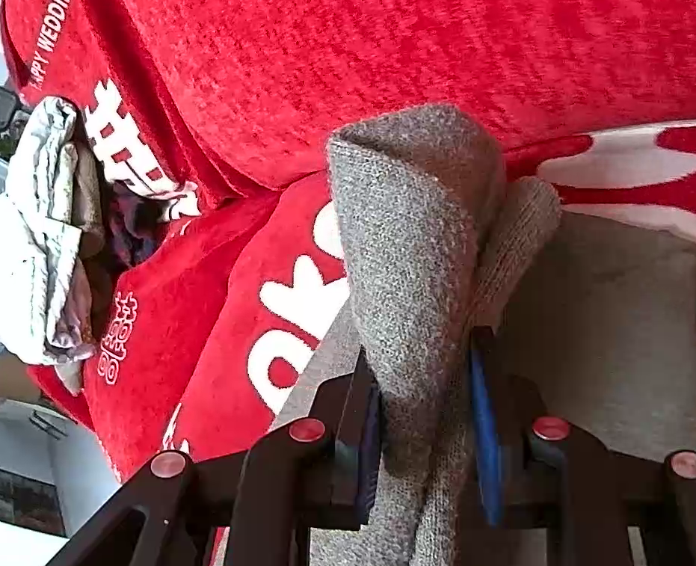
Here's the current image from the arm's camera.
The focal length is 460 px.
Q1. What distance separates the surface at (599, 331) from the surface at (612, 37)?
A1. Approx. 122 mm.

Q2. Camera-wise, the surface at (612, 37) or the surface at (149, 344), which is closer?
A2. The surface at (612, 37).

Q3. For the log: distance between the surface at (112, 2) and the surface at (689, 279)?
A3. Approx. 532 mm.

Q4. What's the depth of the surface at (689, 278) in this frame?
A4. Approx. 152 mm.

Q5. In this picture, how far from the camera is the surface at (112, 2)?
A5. Approx. 368 mm.

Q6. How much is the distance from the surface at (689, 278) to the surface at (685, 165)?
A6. Approx. 75 mm.

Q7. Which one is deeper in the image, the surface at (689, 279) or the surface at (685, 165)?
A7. The surface at (685, 165).

